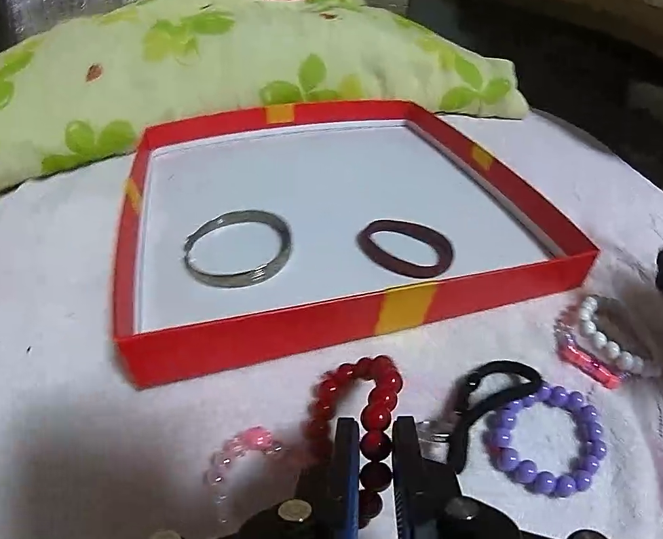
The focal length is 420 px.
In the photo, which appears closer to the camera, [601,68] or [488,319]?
[488,319]

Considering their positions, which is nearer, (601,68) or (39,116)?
(39,116)

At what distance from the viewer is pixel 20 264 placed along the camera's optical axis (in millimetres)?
236

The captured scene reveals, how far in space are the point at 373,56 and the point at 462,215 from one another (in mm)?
252

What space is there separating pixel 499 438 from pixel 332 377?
0.247 ft

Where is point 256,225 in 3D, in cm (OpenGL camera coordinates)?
(-4.7, 2.8, -25.6)

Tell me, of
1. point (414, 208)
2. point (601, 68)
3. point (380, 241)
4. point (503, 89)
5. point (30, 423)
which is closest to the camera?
point (30, 423)

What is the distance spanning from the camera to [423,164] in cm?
34.0

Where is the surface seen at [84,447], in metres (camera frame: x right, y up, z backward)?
(-0.108, -0.071, -0.144)

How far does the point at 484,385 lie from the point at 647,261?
218 mm

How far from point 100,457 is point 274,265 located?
0.13 m

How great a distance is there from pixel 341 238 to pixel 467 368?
4.27 inches

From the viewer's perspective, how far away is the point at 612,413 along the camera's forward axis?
16.0 cm

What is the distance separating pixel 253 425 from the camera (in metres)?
0.16

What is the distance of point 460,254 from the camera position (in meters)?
0.24

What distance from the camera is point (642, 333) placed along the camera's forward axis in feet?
0.67

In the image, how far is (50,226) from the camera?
27.2cm

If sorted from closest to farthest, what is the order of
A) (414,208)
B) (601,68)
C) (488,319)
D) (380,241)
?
(488,319) < (380,241) < (414,208) < (601,68)

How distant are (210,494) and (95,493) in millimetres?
50

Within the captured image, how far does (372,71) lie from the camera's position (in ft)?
1.41

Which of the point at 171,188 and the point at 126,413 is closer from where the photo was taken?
the point at 126,413

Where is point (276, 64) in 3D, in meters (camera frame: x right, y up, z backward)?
(-0.059, 0.212, -0.388)

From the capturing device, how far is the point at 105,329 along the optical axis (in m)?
0.20
